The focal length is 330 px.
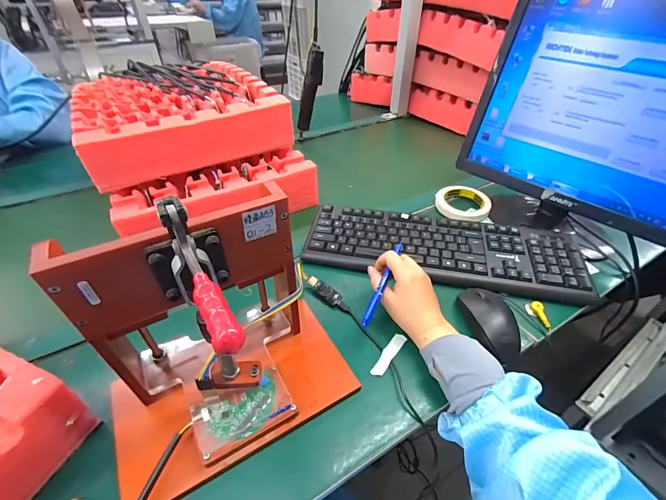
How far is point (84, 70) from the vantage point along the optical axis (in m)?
2.065

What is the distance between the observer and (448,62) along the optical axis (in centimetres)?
92.6

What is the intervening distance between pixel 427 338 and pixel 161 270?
297 mm

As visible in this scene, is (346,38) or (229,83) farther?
(346,38)

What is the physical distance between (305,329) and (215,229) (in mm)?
215

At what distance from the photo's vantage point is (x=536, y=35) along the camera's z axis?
524 millimetres

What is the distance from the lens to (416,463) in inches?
31.82

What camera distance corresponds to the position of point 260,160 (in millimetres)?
650

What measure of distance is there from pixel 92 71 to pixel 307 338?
2553mm

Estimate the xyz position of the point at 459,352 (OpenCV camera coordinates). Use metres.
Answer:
(0.146, 0.118, 0.378)

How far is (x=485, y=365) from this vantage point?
36.0 centimetres

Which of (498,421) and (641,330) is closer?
(498,421)

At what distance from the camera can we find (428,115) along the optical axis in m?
1.039

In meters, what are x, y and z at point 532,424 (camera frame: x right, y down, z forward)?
(0.182, 0.159, 0.298)

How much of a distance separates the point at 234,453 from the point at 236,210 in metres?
0.237

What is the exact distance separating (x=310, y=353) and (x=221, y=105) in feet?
1.601

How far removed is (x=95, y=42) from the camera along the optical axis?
84.53 inches

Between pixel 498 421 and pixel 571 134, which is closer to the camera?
pixel 498 421

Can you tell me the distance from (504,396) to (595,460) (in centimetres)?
7.7

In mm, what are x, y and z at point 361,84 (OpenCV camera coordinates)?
(101, -588, 1164)

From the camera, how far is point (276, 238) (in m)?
0.317

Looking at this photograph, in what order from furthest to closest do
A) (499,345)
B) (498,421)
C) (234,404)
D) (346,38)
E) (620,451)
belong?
(346,38) > (620,451) > (499,345) > (234,404) > (498,421)

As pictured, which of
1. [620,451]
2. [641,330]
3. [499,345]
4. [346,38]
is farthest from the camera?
[346,38]
